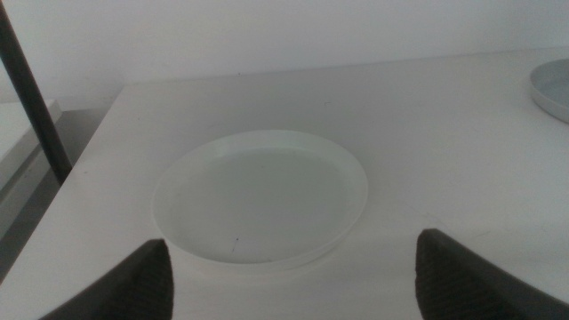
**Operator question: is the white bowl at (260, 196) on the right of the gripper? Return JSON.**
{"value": false}

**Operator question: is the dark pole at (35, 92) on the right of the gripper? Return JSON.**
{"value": false}

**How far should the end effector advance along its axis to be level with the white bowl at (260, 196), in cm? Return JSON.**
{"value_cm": 23}

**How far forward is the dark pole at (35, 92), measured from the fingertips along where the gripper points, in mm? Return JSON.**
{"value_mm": 287}

